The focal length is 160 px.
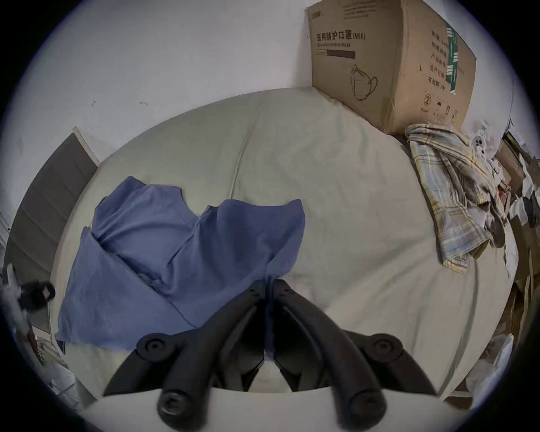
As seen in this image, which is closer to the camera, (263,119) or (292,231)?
(292,231)

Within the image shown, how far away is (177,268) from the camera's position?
17.3 centimetres

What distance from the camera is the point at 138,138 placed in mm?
616

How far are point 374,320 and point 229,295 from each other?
15.9 cm

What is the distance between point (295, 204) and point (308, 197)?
0.024m

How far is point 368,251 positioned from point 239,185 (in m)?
0.212

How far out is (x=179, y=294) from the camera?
154mm

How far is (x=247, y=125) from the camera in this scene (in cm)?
39.3

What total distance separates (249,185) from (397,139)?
0.421m

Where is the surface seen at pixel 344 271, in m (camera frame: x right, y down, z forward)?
(0.084, 0.062, 0.161)

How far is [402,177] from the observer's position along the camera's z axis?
0.756 feet

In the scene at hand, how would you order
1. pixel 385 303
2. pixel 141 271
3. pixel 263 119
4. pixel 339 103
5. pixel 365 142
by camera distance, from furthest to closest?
1. pixel 339 103
2. pixel 263 119
3. pixel 365 142
4. pixel 141 271
5. pixel 385 303

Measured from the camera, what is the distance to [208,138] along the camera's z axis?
383 millimetres

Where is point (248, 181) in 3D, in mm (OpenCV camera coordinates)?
(-36, -57, 257)

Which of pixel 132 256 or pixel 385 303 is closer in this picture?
pixel 385 303

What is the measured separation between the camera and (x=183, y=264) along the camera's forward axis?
176mm

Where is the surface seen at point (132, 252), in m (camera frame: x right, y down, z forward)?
(-0.226, 0.059, 0.195)

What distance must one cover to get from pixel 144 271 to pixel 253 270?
0.539 feet

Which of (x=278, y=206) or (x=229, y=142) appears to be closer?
(x=278, y=206)

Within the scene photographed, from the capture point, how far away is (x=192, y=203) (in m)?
0.247

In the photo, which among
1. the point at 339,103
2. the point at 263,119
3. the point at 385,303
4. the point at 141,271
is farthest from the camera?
the point at 339,103

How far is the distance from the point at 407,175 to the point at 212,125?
1.797 feet

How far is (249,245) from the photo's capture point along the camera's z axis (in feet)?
0.608
